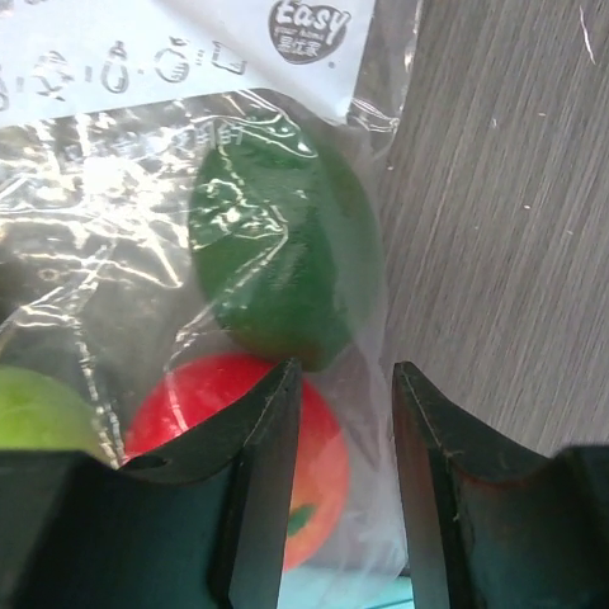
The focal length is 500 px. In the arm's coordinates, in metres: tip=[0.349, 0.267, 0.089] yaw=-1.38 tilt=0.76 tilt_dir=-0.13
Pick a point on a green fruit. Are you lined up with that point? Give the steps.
Green fruit: pixel (284, 229)
Going straight down, the gripper lands at: (331, 355)
Gap right in the image: about -0.014 m
Gap up in the image: about 0.041 m
Image right, in the arm's axes = (cos(yaw), sin(yaw)) = (cos(-1.38), sin(-1.38)) = (0.190, -0.982)
Image up, in the arm's axes = (-sin(yaw), cos(yaw)) = (0.982, 0.190)
Move = gap right * image right + gap up * image up = -0.014 * (0.190, -0.982) + 0.041 * (0.982, 0.190) = (0.038, 0.022) m
New position = tip + move = (0.349, 0.267) + (0.038, 0.022) = (0.387, 0.289) m
Distance to move = sqrt(0.038^2 + 0.022^2) = 0.044 m
Lined up (within 0.02 m)? 0.044 >= 0.02, so no
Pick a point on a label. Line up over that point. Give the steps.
Label: pixel (33, 60)
Going straight down, the gripper lands at: (331, 355)
Gap right in the image: about -0.083 m
Gap up in the image: about 0.088 m
Image right, in the arm's axes = (cos(yaw), sin(yaw)) = (cos(-1.38), sin(-1.38)) = (0.190, -0.982)
Image up, in the arm's axes = (-sin(yaw), cos(yaw)) = (0.982, 0.190)
Move = gap right * image right + gap up * image up = -0.083 * (0.190, -0.982) + 0.088 * (0.982, 0.190) = (0.071, 0.098) m
New position = tip + move = (0.349, 0.267) + (0.071, 0.098) = (0.420, 0.365) m
Distance to move = sqrt(0.071^2 + 0.098^2) = 0.121 m
Already lined up (within 0.02 m)? 0.121 >= 0.02, so no
